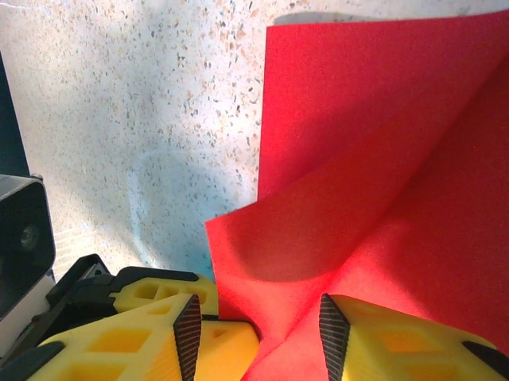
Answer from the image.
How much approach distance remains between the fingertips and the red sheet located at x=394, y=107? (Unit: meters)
0.02m

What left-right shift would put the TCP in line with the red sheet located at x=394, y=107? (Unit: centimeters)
Right: 4cm

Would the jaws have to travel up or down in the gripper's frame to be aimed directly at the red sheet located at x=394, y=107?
Up

